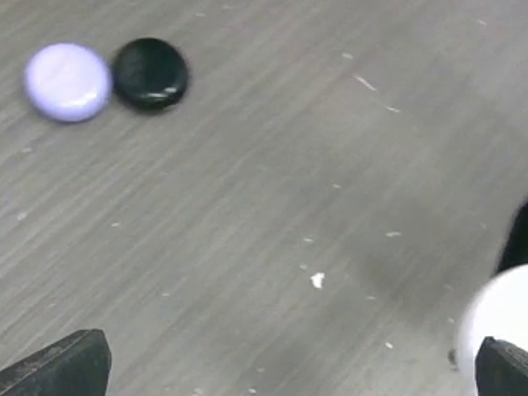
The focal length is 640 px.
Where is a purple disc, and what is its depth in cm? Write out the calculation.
Position in the image: (67, 78)
Edge pixels: (25, 83), (110, 83)
Size in pixels = 110 - 25 = 85 px
Physical size: about 4.9 cm
Distance = focal length * physical size / size in pixels = 640 * 4.9 / 85 = 36.9 cm
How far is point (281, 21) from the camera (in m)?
0.452
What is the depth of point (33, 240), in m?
0.371
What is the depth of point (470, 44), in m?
0.493
